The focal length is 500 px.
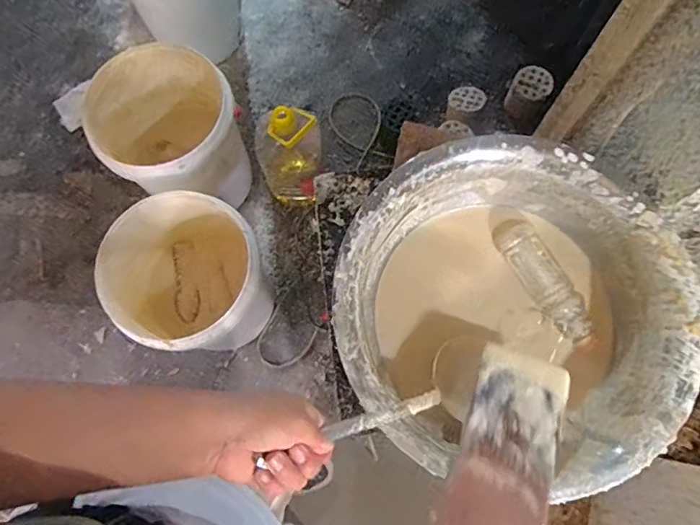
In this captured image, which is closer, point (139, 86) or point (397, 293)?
point (397, 293)

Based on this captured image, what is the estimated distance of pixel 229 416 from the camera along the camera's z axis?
1.129 feet

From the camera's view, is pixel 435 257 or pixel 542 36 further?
pixel 542 36

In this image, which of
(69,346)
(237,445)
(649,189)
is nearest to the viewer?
(237,445)

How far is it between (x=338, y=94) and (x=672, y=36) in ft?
3.041

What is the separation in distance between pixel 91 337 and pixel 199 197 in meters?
0.491

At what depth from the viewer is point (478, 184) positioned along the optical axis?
684 mm

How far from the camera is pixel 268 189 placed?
1279mm

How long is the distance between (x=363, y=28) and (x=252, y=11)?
1.076 ft

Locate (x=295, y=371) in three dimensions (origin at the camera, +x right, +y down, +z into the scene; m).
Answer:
(-0.132, 0.263, 1.204)

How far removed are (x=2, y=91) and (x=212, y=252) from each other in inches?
31.25

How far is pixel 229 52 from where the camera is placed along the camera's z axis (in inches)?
55.17

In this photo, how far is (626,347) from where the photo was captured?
2.116ft

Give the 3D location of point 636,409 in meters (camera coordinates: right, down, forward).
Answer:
(0.334, 0.171, 0.579)

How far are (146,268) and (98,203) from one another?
0.355m

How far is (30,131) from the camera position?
1306 millimetres

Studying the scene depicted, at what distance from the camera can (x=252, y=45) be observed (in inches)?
56.49

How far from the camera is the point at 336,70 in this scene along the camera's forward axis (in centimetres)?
141.7

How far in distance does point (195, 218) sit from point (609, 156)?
0.789 metres

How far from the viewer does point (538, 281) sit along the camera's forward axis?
26.76 inches

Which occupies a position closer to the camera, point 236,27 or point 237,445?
point 237,445

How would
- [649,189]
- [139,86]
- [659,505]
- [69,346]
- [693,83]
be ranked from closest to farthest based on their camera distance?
[693,83], [649,189], [659,505], [139,86], [69,346]

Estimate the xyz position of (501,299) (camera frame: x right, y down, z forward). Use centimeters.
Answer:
(21.2, 5.2, 69.5)
